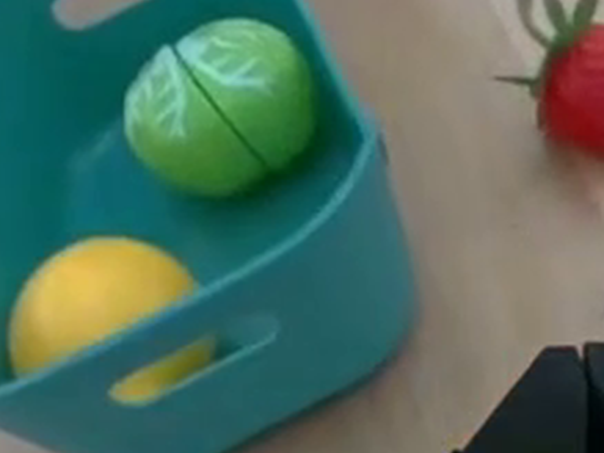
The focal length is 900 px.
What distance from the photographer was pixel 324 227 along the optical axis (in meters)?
0.16

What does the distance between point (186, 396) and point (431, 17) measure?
0.16m

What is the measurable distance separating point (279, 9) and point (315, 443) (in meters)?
0.14

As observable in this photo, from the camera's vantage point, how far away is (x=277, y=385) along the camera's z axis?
0.623 feet

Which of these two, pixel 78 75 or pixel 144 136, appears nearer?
pixel 144 136

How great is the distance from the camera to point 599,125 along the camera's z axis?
0.21 meters

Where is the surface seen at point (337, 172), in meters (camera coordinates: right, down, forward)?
(0.011, -0.015, 0.255)

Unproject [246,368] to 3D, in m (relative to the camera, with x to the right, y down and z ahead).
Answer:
(-0.010, 0.028, 0.181)

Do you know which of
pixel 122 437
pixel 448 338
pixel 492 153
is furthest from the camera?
pixel 492 153

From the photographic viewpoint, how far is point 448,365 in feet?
0.66

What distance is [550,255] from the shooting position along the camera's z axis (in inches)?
8.24

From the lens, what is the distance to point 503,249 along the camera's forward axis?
216 mm

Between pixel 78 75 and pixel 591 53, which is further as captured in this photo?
pixel 78 75

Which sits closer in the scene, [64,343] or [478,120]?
[64,343]

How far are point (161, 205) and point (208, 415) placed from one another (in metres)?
0.10

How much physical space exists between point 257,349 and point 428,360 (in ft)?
0.15

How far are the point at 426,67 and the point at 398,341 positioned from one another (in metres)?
0.10

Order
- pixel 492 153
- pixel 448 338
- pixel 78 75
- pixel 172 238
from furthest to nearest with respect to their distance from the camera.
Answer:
pixel 78 75 → pixel 172 238 → pixel 492 153 → pixel 448 338

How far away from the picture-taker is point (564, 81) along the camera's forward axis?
208 mm

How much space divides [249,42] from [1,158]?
0.08 m

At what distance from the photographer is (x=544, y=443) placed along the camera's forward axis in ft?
0.24

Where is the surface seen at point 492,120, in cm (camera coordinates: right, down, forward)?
(5.4, -3.0, 24.7)

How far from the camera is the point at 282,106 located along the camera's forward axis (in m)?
0.24
